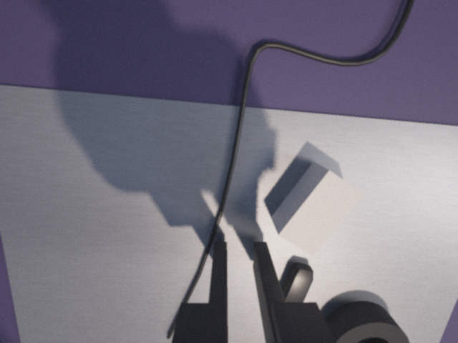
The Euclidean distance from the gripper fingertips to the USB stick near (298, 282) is 4.4 cm.
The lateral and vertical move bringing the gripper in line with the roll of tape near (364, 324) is 8.6 cm right and 4.6 cm down.
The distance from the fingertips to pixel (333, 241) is 6.7 cm.
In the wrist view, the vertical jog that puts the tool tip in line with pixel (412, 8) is 15.2 cm up.
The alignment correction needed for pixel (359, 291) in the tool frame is 9.1 cm right and 3.6 cm down.
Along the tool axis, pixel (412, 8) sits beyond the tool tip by 0.6 cm.
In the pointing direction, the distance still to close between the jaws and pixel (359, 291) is 0.7 cm.
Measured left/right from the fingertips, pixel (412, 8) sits 9.5 cm right.
